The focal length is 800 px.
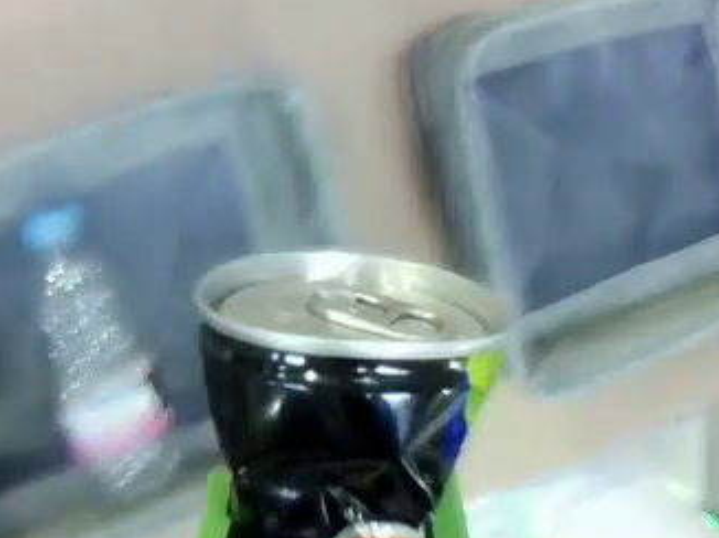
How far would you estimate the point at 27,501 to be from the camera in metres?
0.452

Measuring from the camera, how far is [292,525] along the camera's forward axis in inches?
5.02

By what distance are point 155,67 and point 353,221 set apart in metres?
0.152

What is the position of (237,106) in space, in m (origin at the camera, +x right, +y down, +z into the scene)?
(-0.068, -0.092, 0.444)

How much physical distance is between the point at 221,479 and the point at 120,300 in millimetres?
331

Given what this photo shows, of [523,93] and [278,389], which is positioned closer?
[278,389]

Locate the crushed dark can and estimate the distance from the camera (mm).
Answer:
(345, 409), 125 mm

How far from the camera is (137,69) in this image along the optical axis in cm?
44.0

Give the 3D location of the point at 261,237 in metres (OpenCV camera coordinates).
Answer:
(-0.058, -0.019, 0.471)

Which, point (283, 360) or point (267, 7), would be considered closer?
point (283, 360)

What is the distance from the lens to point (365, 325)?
132mm

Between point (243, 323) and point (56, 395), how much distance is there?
367mm

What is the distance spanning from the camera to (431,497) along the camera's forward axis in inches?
5.11

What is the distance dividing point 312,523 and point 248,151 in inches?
13.92

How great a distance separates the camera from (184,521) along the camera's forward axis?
0.417m

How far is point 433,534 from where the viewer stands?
12.9 cm

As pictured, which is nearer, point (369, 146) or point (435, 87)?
point (435, 87)

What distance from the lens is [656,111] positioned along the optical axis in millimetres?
535
